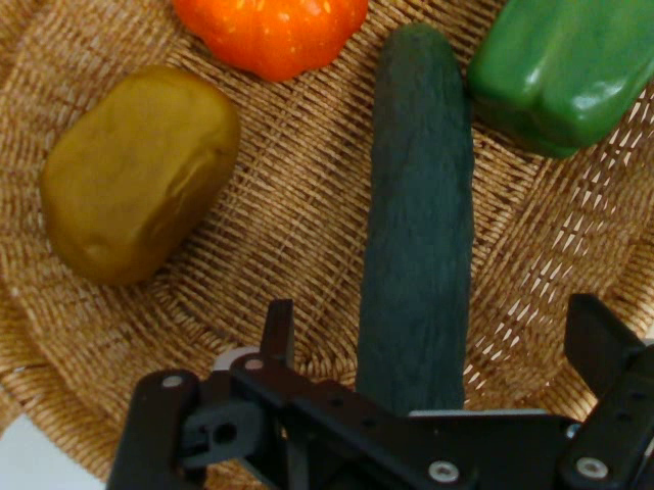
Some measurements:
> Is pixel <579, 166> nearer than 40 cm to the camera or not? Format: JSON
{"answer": true}
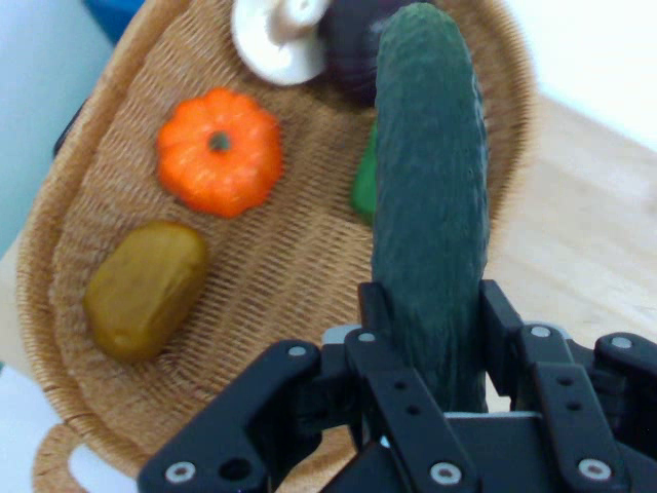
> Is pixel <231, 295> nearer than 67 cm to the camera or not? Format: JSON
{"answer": true}
